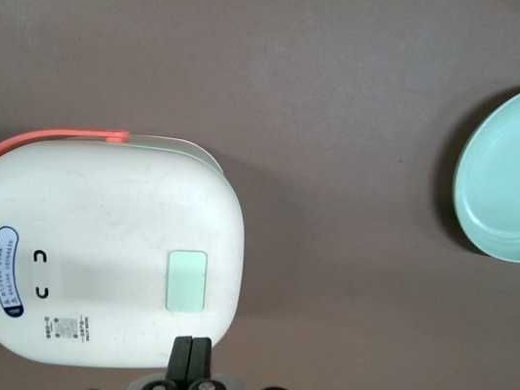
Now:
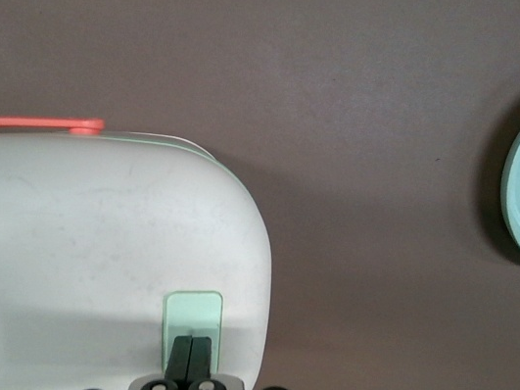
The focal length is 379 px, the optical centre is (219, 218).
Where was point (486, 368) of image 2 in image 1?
[443, 340]
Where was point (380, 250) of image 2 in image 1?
[351, 235]
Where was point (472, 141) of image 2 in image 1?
[430, 146]
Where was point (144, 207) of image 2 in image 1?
[156, 193]
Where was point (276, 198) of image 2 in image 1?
[264, 190]
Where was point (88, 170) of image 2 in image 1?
[120, 168]
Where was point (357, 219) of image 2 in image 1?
[332, 209]
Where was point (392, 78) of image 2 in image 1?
[361, 94]
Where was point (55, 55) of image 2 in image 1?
[89, 72]
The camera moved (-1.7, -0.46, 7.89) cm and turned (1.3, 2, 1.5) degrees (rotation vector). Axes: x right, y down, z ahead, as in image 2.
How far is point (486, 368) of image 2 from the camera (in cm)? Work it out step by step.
Match in image 1: (443, 340)
Lens distortion: small
Corrected for the turn = (443, 340) rotated by (-1.3, -2, -1.5) degrees = (430, 341)
Shift in x = 430 - 486 = -56 px
Pixels from centre = 430 - 219 = 211 px
Depth = (focal length × move right - pixels from centre × move ahead) / shift = (379 × (-1.7) - 211 × 7.89) / (-56) = (-644.3 - 1664.79) / (-56) = -2309.09 / (-56) = 41.2 cm
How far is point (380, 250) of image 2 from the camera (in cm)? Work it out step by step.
Match in image 1: (351, 235)
Lens distortion: small
Corrected for the turn = (351, 235) rotated by (-1.3, -2, -1.5) degrees = (337, 240)
Shift in x = 337 - 380 = -43 px
Pixels from centre = 337 - 219 = 118 px
Depth = (focal length × move right - pixels from centre × move ahead) / shift = (379 × (-1.7) - 118 × 7.89) / (-43) = (-644.3 - 931.02) / (-43) = -1575.32 / (-43) = 36.6 cm
